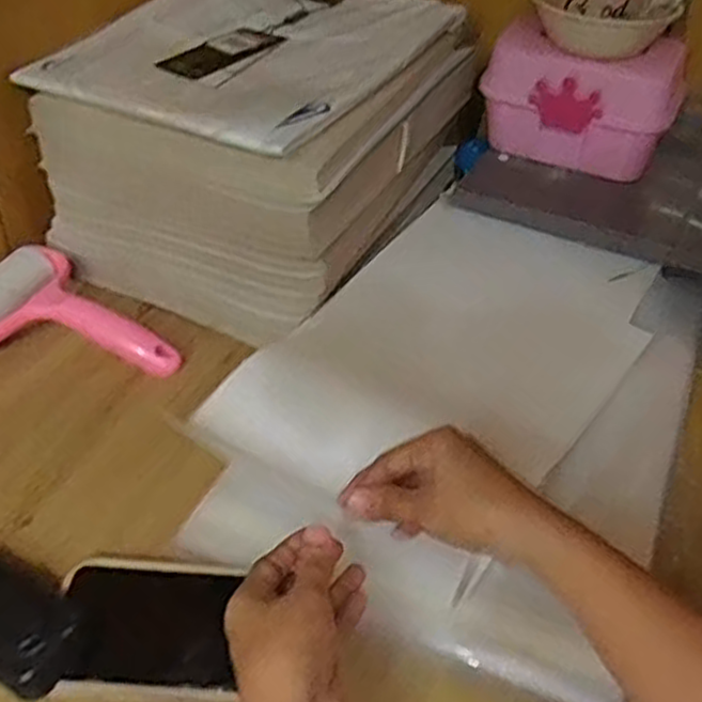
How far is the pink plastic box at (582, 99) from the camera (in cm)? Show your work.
Endpoints: (478, 86), (685, 86)
Actual size: about 19.2 cm
Apparent size = 685 - 478 = 207 px
Focal length: about 800 px
Depth = focal length * actual size / apparent size = 800 * 19.2 / 207 = 74.2 cm
